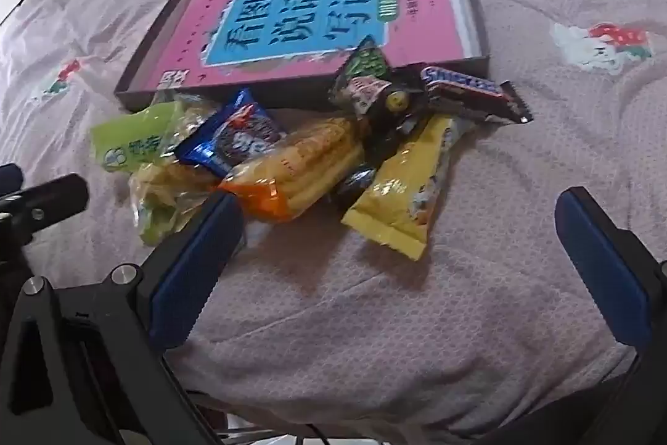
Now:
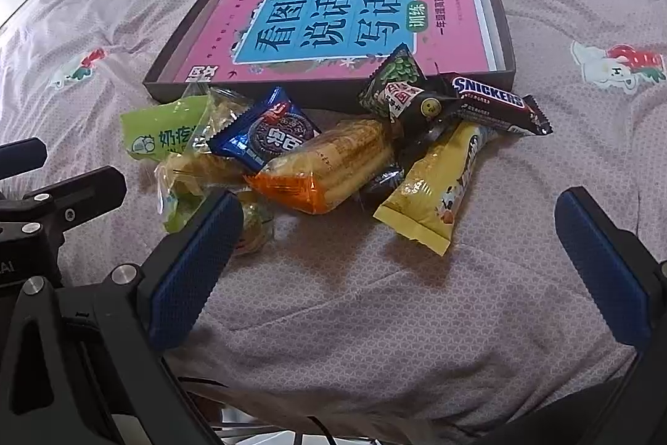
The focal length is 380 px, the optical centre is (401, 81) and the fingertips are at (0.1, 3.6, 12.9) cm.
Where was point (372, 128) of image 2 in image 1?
[338, 126]
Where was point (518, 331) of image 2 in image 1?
[504, 334]
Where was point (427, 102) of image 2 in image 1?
[394, 96]
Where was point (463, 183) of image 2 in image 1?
[437, 180]
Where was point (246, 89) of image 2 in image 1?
[215, 93]
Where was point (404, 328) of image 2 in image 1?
[384, 335]
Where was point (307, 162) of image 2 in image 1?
[268, 168]
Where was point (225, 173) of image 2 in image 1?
[196, 181]
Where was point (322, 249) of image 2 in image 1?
[295, 256]
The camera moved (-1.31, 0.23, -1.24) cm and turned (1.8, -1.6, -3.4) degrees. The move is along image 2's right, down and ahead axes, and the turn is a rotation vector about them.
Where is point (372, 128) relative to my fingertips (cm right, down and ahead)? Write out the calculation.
In image 1: (338, 126)
Lens distortion: small
Corrected for the turn = (338, 126) rotated by (-1.8, 1.6, 3.4) degrees = (346, 134)
Disparity in x = 346 - 372 = -26 px
Pixels from centre = 346 - 401 = -55 px
Depth = (focal length · move right - pixels from centre · move ahead) / disparity = (380 · (-1.31) - (-55) · (-1.24)) / (-26) = (-497.8 - 68.2) / (-26) = -566 / (-26) = 21.8 cm
Right of the camera = (x - centre x) · depth / focal length = (372 - 401) · 21.8 / 380 = -1.7 cm
Down from the camera = (y - centre y) · depth / focal length = (128 - 81) · 21.8 / 380 = 2.7 cm
Offset = (right, down, depth) - fingertips = (-1.7, 2.7, 21.8) - (0.1, 3.6, 12.9) = (-1.8, -0.9, 8.9) cm
Between the fingers? no
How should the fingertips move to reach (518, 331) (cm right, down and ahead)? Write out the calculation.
In image 1: (504, 334)
Lens distortion: noticeable, but triangulation still works here
Corrected for the turn = (504, 334) rotated by (-1.8, 1.6, 3.4) degrees = (502, 360)
Disparity in y = 360 - 331 = 29 px
Pixels from centre = 360 - 81 = 279 px
Depth = (focal length · move down - pixels from centre · move ahead) / disparity = (380 · 0.23 - 279 · (-1.24)) / 29 = (87.4 - (-345.96)) / 29 = 433.36 / 29 = 14.9 cm
Right of the camera ≈ 5.7 cm
Down from the camera ≈ 12.2 cm
Offset = (right, down, depth) - fingertips = (5.7, 12.2, 14.9) - (0.1, 3.6, 12.9) = (5.6, 8.6, 2.0) cm
Between the fingers? no
